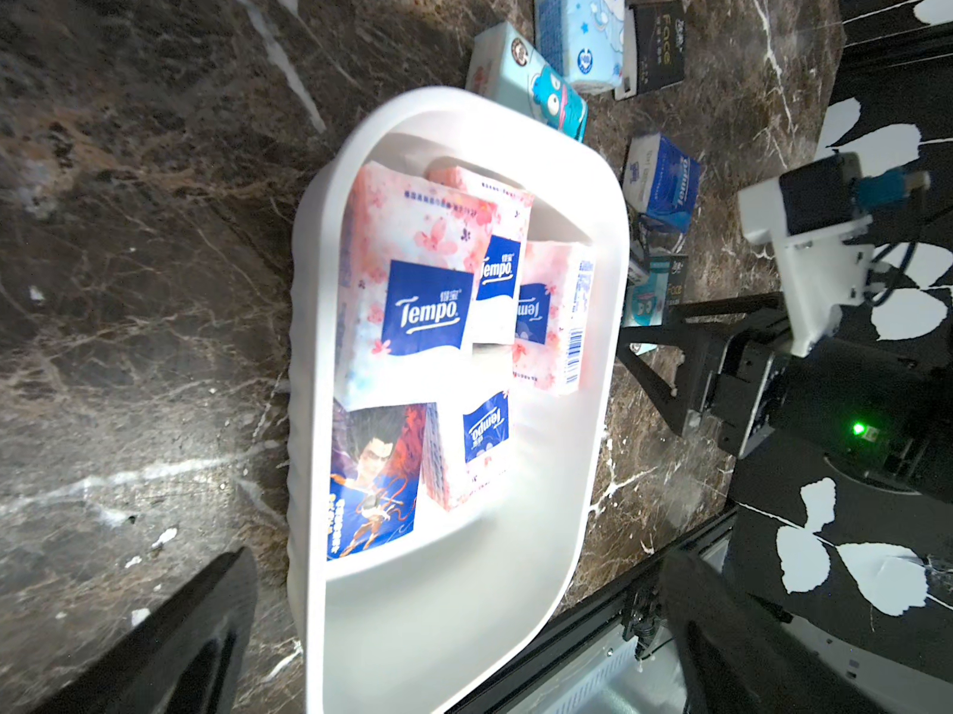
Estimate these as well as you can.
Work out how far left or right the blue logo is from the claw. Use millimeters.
In the left-right direction, the blue logo is displaced from the claw by 16 mm left.
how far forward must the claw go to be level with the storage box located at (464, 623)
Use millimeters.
The gripper's remaining advance to be level with the storage box is 69 mm.
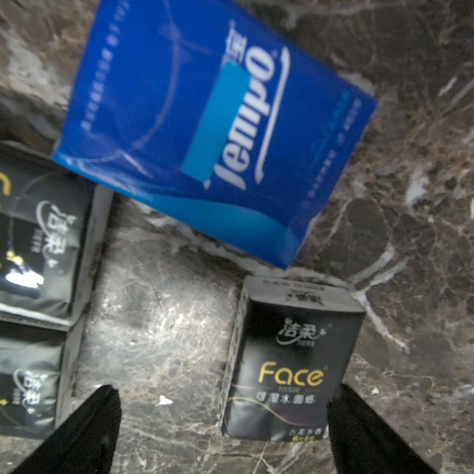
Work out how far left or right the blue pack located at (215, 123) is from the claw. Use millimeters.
In the left-right direction, the blue pack located at (215, 123) is displaced from the claw by 2 mm left.
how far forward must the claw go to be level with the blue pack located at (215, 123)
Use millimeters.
The gripper's remaining advance to be level with the blue pack located at (215, 123) is 12 mm.
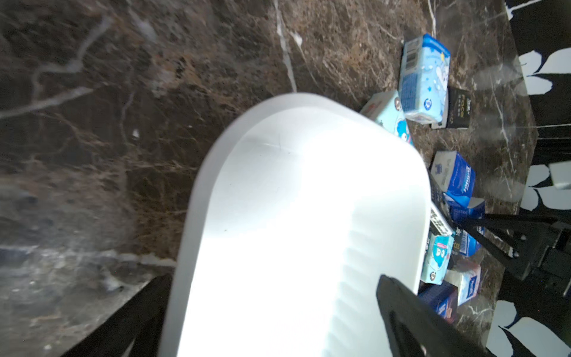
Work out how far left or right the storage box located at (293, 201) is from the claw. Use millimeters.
In the left-right direction, the storage box located at (293, 201) is displaced from the claw by 10 mm right.
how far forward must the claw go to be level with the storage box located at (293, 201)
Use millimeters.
The gripper's remaining advance to be level with the storage box located at (293, 201) is 62 mm.
